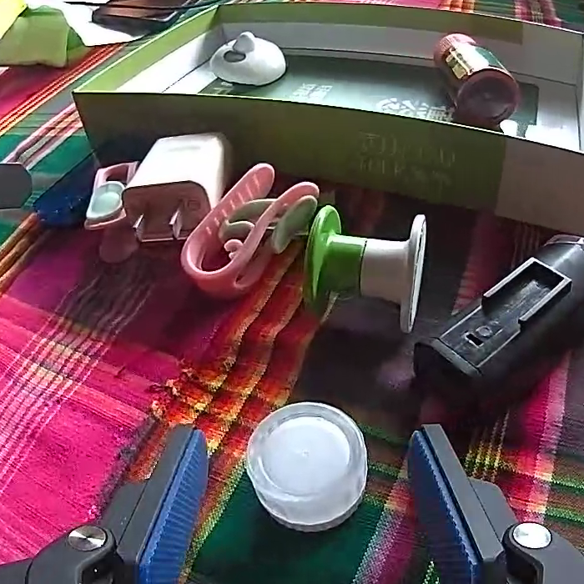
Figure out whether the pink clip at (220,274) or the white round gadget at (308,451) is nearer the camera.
white round gadget

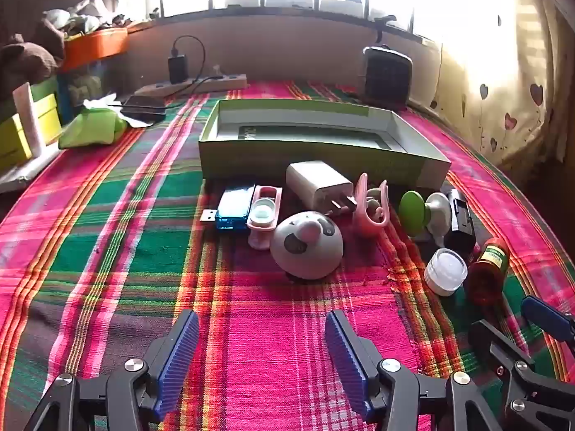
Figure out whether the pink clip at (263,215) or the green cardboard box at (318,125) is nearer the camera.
pink clip

